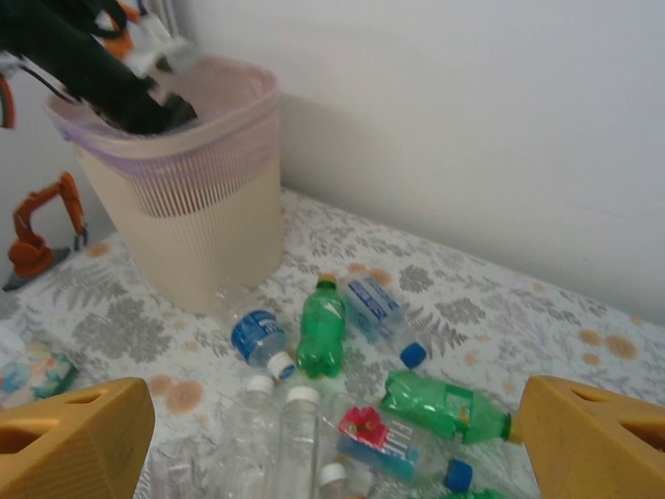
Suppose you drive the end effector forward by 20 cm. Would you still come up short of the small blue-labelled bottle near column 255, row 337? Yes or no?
Yes.
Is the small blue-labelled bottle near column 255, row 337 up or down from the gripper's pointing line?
It's down.
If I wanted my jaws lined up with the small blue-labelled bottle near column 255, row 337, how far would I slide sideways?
Best guess: 0.10 m to the left.
